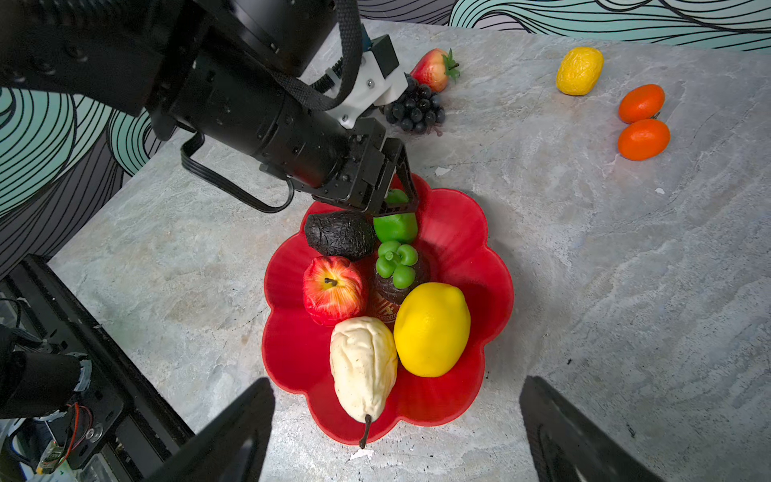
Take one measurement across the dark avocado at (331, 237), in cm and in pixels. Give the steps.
Real span ~ 7.5 cm
Edges: (307, 240), (374, 232)
Apparent span = sqrt((374 - 307)**2 + (240 - 232)**2) = 67 px
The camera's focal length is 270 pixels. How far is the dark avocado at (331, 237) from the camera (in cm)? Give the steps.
Distance from the camera = focal length * real span / apparent span = 270 * 7.5 / 67 = 30.2 cm
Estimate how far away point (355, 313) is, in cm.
26.2
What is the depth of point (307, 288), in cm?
26.0
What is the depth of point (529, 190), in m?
0.337
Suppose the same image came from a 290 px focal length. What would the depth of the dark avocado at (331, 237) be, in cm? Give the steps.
Distance from the camera = focal length * real span / apparent span = 290 * 7.5 / 67 = 32.5 cm
